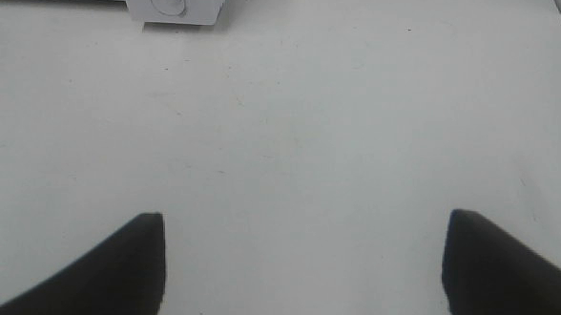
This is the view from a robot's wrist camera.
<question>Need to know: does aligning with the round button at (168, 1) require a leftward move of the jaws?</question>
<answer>Yes.</answer>
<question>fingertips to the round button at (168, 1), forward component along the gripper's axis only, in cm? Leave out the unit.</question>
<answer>41.5</answer>
